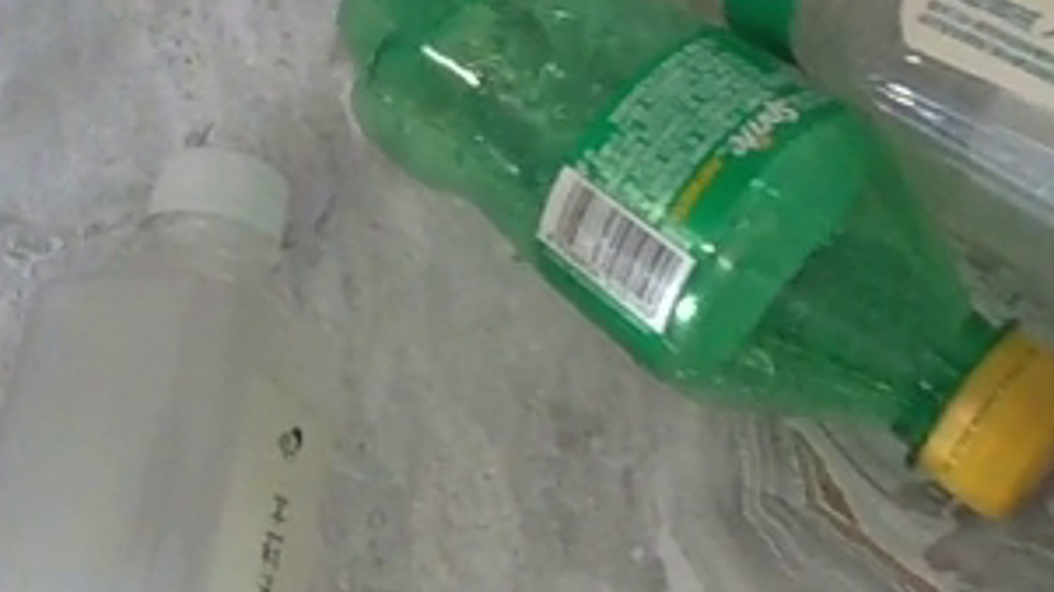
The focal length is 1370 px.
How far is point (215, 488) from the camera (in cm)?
26.1
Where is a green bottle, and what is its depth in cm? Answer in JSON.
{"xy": [737, 229], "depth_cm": 23.3}
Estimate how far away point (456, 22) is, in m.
0.270
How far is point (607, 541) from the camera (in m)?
0.273
